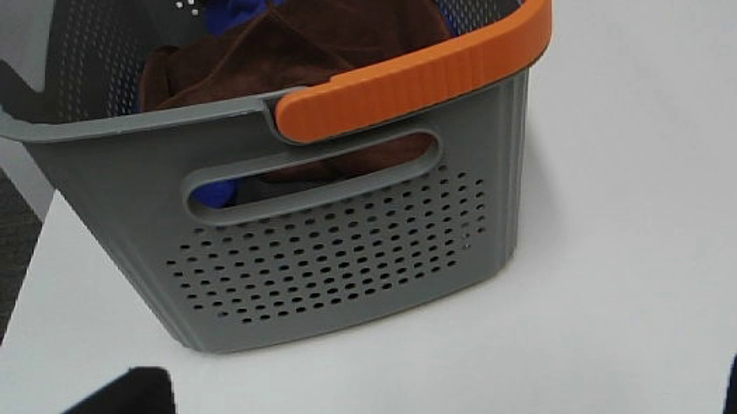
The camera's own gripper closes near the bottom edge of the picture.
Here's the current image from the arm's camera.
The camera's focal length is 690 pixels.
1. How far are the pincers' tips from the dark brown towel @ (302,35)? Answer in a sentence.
The dark brown towel @ (302,35) sits 42.6 centimeters from the gripper's fingertips.
